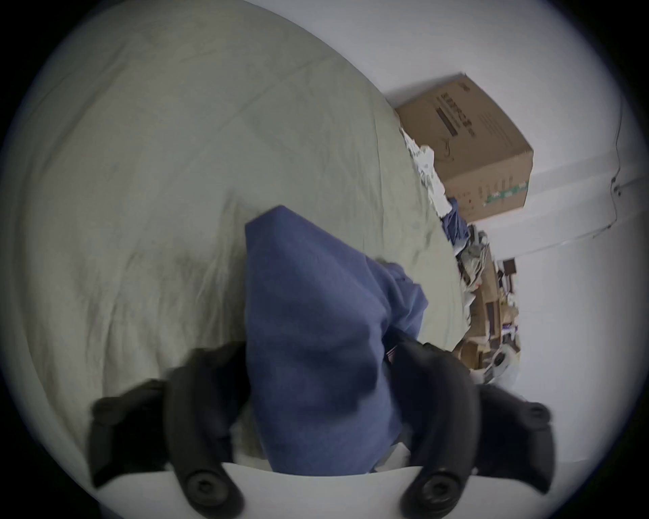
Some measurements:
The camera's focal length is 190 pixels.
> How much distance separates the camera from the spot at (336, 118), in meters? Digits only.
0.256
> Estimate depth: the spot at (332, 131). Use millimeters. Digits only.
234
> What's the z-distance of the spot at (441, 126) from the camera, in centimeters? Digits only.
62.3
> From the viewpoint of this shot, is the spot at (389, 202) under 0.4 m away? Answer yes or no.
Yes.
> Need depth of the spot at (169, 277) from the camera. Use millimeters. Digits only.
84
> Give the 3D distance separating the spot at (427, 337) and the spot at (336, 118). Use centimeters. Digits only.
41.6
